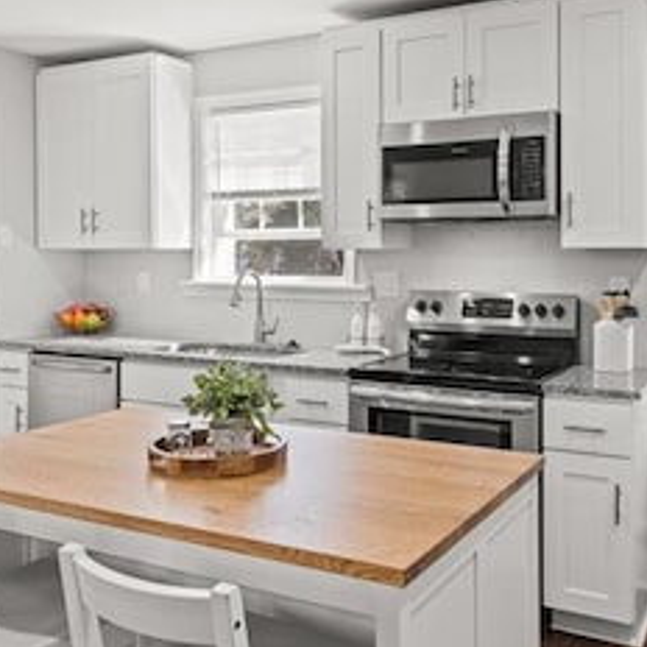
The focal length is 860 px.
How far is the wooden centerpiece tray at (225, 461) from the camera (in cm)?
200.6
